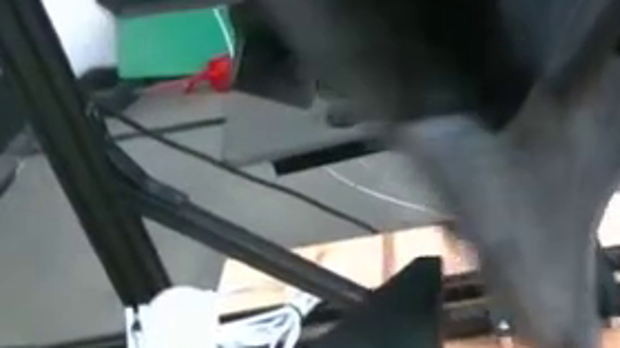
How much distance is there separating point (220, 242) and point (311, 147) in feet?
1.108

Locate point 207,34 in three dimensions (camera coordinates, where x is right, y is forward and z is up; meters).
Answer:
(-0.469, 3.614, 0.671)

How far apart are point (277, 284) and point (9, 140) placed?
10.293ft

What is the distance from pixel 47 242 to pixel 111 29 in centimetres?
129.1

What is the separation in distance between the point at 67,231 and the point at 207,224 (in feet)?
7.835

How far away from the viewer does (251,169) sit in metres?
1.043

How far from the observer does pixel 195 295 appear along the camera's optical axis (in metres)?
0.626

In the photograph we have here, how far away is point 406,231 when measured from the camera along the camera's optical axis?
858 mm

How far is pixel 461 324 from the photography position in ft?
2.254

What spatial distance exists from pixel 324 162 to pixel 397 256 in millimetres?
222

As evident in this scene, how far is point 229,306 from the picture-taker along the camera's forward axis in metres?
0.806

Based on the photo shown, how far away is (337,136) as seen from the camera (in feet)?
3.194

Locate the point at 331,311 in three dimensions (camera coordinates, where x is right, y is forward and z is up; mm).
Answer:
(25, 756, -141)

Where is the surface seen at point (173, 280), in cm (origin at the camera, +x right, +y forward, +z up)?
(-11.7, 69.2, -9.6)

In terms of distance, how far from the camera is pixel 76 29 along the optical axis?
3.744 metres

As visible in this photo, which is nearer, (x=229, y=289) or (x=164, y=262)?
(x=164, y=262)

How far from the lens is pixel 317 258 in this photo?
85.7cm

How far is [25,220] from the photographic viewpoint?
3.072 meters

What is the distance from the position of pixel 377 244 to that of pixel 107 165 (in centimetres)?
34.2
